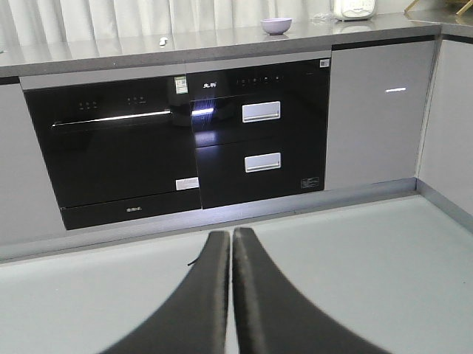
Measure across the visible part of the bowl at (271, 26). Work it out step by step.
Real size ≈ 10.7 cm
Opposite edges: (262, 26), (289, 26)
Size in the image = 289 − 262 = 27 px
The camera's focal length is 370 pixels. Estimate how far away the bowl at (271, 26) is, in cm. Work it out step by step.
Distance from the camera = focal length × real size ÷ size in the image = 370 × 10.7 ÷ 27 = 146.6 cm
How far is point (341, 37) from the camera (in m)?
1.417
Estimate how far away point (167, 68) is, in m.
1.360
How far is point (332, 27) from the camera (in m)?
1.604
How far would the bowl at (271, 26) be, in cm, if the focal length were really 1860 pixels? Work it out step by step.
Distance from the camera = focal length × real size ÷ size in the image = 1860 × 10.7 ÷ 27 = 737.1 cm
